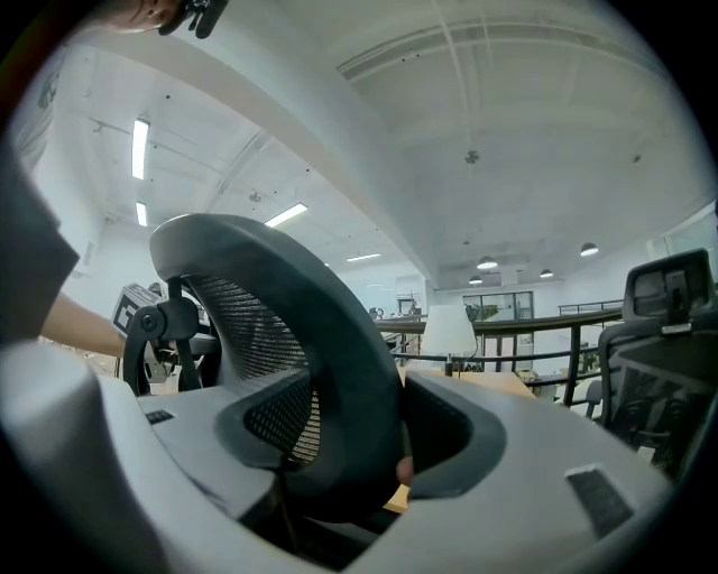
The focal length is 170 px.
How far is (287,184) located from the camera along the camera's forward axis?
257.7cm

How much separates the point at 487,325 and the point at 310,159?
147.5cm

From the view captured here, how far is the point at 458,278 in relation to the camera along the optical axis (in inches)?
183.30

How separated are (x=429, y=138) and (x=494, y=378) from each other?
2.583m

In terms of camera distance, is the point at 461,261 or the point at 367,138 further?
the point at 461,261

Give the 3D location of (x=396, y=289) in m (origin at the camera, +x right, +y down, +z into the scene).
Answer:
(1.012, 0.111, 4.520)

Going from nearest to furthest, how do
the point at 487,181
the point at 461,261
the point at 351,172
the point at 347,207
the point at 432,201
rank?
the point at 351,172 < the point at 487,181 < the point at 432,201 < the point at 347,207 < the point at 461,261

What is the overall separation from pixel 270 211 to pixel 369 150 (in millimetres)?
2818

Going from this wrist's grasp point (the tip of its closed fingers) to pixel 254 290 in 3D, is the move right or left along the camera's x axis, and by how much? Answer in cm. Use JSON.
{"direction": "left", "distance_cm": 5.2}

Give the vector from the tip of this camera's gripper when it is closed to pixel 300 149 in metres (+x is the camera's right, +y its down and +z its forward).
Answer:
(-0.366, -0.913, 0.760)

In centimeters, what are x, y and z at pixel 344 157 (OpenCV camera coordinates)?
(-10.0, -89.8, 101.7)

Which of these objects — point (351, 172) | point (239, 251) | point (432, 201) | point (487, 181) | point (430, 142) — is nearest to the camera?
point (239, 251)

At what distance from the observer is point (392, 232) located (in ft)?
6.545

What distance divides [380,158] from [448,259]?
167.24 inches

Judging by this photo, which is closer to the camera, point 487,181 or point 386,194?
point 386,194

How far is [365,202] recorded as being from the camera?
56.73 inches

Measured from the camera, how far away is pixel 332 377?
90 millimetres

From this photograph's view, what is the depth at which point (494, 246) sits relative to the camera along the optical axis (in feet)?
12.549

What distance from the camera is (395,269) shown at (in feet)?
15.159

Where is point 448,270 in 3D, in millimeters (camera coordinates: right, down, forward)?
(2731, -461, 4843)

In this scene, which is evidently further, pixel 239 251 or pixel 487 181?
pixel 487 181

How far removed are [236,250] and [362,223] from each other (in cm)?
418.2

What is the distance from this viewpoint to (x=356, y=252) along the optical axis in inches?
208.40

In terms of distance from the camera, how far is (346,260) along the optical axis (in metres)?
5.392

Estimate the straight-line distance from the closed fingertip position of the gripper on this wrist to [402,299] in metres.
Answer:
4.463

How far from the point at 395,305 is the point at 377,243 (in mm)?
1902

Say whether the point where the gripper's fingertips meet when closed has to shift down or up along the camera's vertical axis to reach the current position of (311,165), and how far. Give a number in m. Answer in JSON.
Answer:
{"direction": "up", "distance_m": 0.884}
